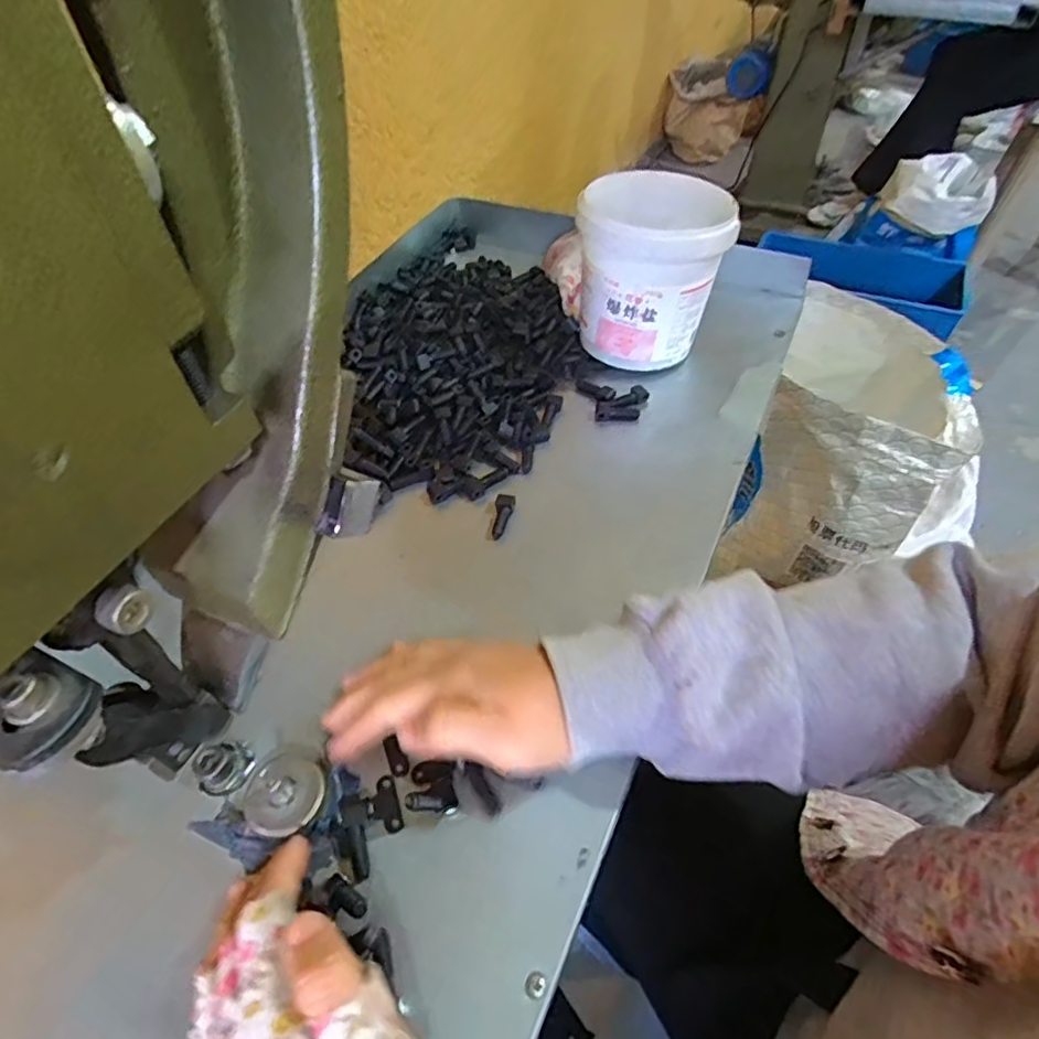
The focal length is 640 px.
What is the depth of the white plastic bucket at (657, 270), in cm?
54.4
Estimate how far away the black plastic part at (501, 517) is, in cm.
45.3
